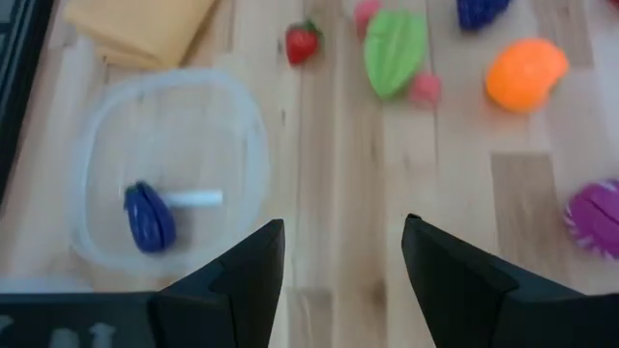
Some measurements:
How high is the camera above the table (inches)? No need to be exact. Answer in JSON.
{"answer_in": 11}
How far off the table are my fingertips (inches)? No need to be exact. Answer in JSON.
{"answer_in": 6}
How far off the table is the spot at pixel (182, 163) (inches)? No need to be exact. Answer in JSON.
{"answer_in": 0}
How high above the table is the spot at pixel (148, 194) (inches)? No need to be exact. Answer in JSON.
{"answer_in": 1}
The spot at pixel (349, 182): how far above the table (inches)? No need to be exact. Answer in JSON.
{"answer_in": 0}
